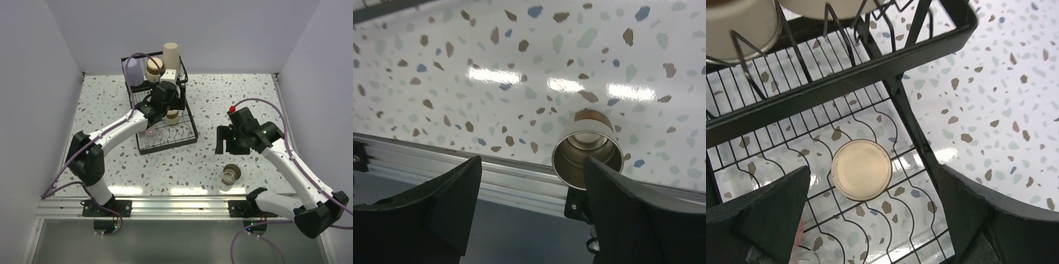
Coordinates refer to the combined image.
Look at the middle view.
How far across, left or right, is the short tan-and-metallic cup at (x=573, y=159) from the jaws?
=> right: 5.6 centimetres
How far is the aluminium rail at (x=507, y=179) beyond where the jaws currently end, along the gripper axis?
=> around 10.2 centimetres
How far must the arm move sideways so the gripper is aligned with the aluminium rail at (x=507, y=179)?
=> left: 4.5 centimetres
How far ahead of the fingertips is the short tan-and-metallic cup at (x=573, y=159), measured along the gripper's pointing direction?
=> around 8.2 centimetres
